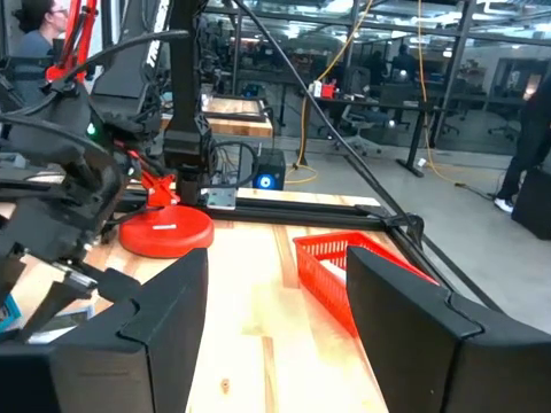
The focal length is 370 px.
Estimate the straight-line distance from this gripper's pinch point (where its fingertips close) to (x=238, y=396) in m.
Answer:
0.27

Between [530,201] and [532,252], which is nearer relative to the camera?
[532,252]

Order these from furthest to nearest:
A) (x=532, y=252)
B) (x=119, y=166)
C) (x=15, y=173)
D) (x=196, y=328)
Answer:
(x=532, y=252) → (x=15, y=173) → (x=119, y=166) → (x=196, y=328)

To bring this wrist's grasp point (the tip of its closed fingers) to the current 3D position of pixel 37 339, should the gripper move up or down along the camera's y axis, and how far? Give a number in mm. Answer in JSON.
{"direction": "down", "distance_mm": 108}

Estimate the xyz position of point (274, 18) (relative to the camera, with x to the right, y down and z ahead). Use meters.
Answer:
(-0.011, -2.013, 3.998)

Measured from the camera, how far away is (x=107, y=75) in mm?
385

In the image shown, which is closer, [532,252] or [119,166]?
[119,166]

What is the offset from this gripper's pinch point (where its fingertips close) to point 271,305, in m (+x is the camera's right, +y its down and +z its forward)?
(-0.008, 0.103, 0.347)

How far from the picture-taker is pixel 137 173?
15.40 inches

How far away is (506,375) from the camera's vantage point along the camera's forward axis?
0.170 feet

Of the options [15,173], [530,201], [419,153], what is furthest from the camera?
[419,153]

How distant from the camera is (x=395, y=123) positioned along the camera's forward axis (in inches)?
182.66

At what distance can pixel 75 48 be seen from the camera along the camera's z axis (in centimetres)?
50.4

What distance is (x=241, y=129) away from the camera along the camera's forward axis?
4.904 ft

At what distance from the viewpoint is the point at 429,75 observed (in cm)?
431.8

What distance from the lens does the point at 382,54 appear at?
164.50 inches

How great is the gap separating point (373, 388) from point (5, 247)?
357 mm

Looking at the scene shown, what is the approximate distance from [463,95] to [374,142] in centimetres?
110.2

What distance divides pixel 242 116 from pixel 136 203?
1.17m

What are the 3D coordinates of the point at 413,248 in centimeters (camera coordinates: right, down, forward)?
(21.8, 6.6, 61.2)

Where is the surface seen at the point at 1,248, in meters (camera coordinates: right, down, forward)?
(-0.239, 0.037, 0.309)

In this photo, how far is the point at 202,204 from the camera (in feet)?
2.21

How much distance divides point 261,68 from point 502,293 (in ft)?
10.10

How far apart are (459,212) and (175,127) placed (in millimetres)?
3345

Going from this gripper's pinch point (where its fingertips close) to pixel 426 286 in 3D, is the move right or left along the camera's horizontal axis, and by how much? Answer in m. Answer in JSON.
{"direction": "right", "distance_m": 0.028}

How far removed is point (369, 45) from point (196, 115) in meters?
4.06
